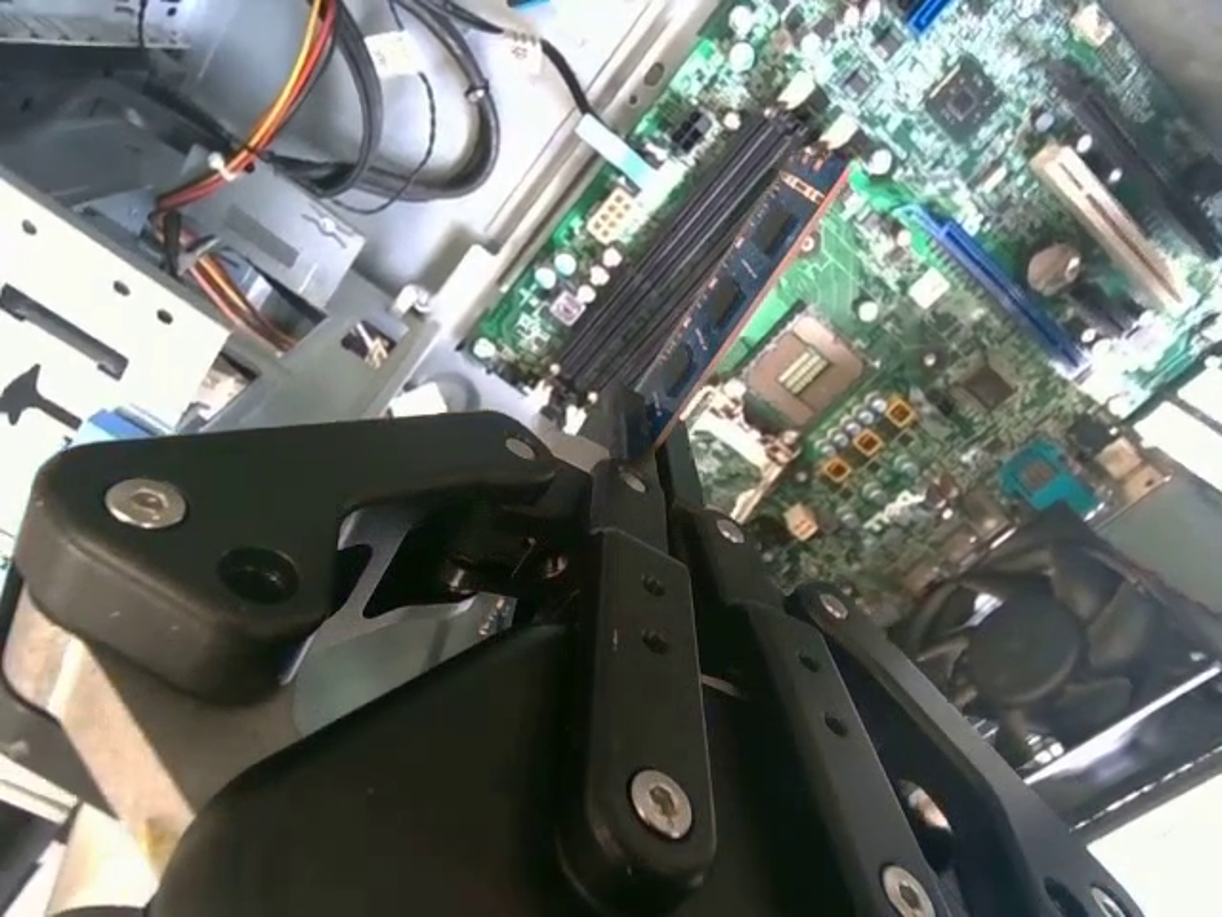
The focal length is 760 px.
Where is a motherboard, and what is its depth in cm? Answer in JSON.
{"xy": [948, 323], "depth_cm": 31.1}
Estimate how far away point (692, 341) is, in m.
0.149
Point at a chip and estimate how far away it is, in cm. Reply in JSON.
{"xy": [965, 100], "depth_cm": 27.1}
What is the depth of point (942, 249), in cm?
29.7
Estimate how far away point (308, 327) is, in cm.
31.4
